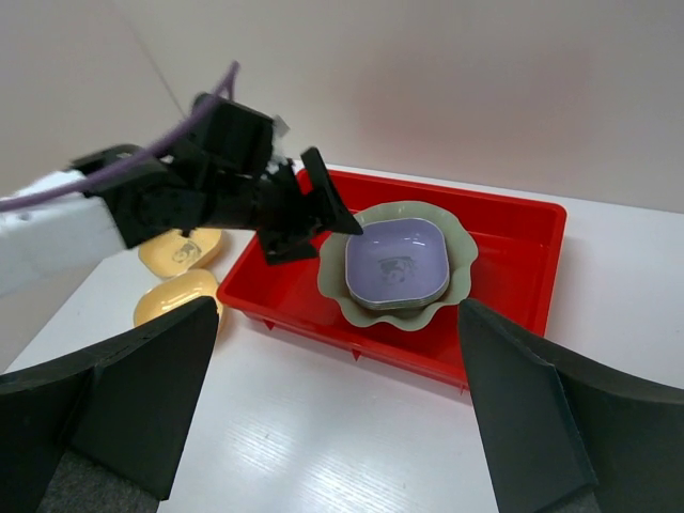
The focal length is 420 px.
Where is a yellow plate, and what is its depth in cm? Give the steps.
Pixel: (172, 253)
Edge pixels: (145, 263), (223, 234)
Size in pixels = sqrt((223 - 145)^2 + (263 - 234)^2) = 83 px
Actual size: about 15.3 cm
Distance = focal length * actual size / size in pixels = 420 * 15.3 / 83 = 77.4 cm
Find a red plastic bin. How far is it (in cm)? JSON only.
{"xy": [516, 232], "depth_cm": 64.3}
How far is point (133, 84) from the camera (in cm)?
80.9
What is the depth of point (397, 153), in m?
0.77
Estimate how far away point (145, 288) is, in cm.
74.8
